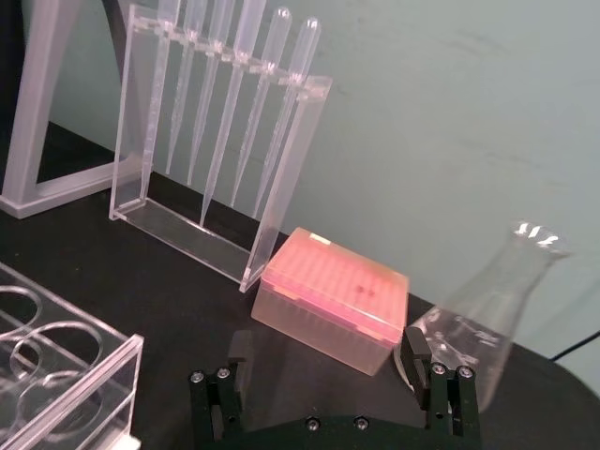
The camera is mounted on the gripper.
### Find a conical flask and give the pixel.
(487, 320)

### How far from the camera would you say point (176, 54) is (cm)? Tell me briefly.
The image puts point (176, 54) at a depth of 70.3cm.

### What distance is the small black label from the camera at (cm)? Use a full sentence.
I can't find the small black label in this picture.

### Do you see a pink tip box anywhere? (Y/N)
Y

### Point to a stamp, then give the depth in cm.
The camera can't see the stamp from here.

